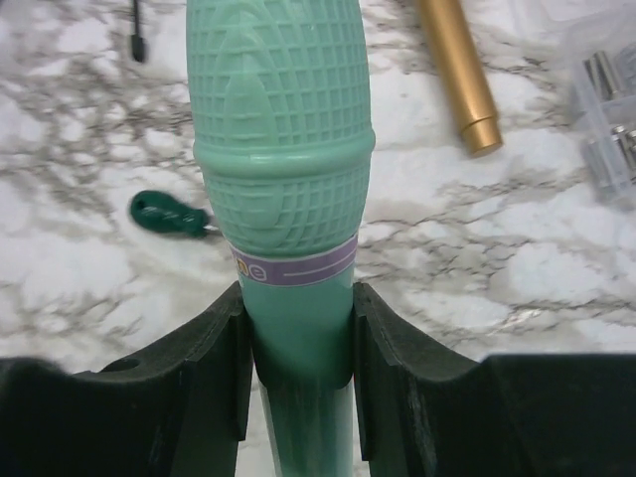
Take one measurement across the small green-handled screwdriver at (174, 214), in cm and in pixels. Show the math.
Physical size ~ 2.5 cm
Endpoints: (170, 233), (178, 202)
Size in the image = sqrt((178 - 170)**2 + (233 - 202)**2) = 32 px
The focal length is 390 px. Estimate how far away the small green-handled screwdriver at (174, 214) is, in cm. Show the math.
Depth = focal length * physical size / size in the image = 390 * 2.5 / 32 = 30.5 cm
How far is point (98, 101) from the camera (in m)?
0.359
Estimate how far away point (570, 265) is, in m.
0.287
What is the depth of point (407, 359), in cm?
7.6
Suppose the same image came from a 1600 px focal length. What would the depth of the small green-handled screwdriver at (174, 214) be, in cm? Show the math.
Depth = focal length * physical size / size in the image = 1600 * 2.5 / 32 = 125.0 cm
